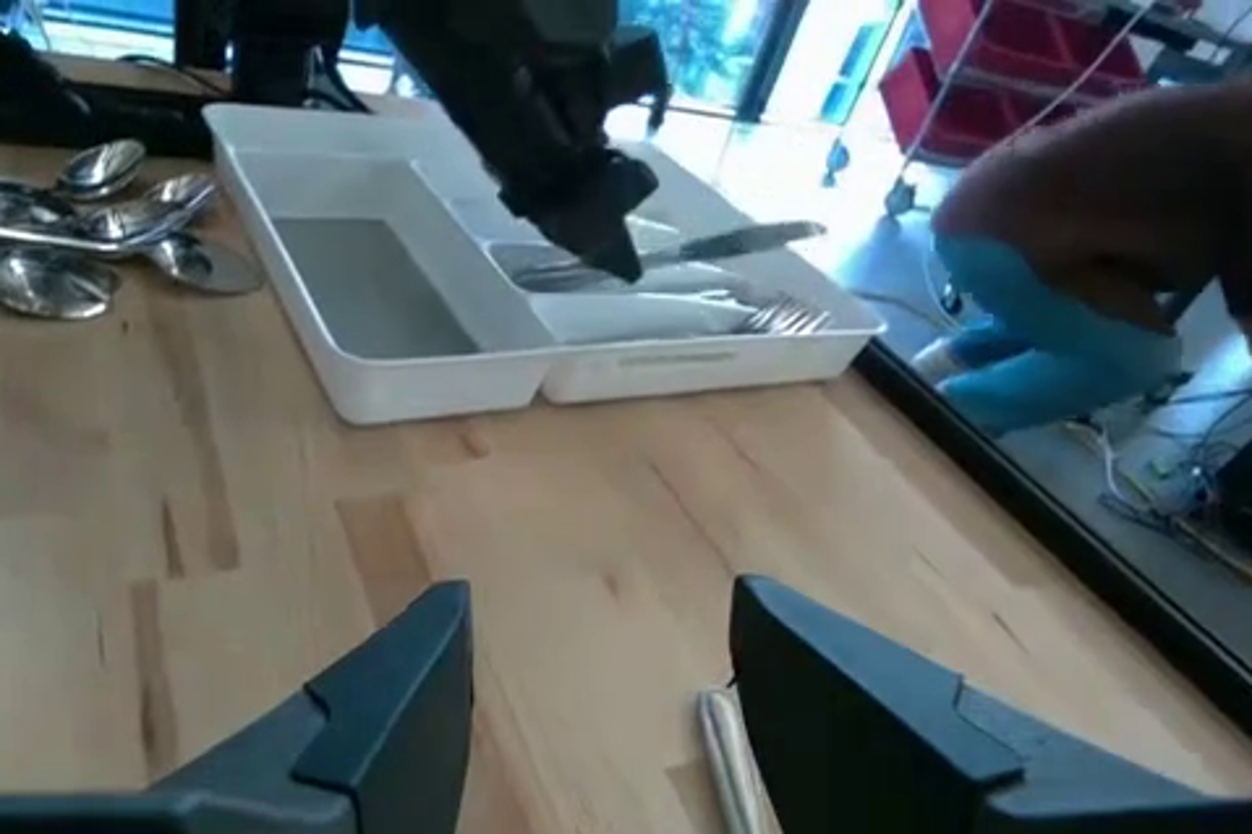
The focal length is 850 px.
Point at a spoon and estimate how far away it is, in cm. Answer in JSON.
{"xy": [100, 168], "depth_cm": 53.3}
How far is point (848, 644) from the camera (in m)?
0.08
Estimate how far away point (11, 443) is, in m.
0.36
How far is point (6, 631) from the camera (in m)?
0.29
